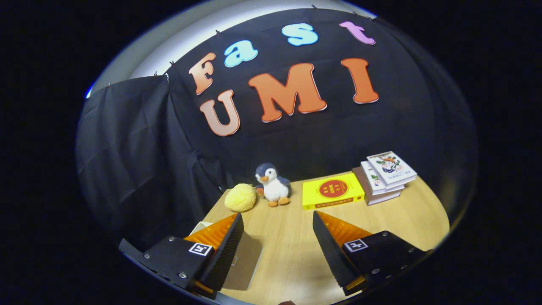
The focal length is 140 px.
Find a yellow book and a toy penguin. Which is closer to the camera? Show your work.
Yellow book: pixel (333, 190), depth ≈ 54.3 cm
Toy penguin: pixel (273, 185), depth ≈ 60.9 cm
Comparison: 54.3 < 60.9
Answer: yellow book
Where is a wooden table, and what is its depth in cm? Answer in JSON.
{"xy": [288, 254], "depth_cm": 34.7}
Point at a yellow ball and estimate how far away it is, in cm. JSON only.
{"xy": [240, 198], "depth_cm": 60.1}
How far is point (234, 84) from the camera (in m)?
0.699
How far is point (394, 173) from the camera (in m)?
0.402
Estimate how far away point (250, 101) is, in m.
0.726
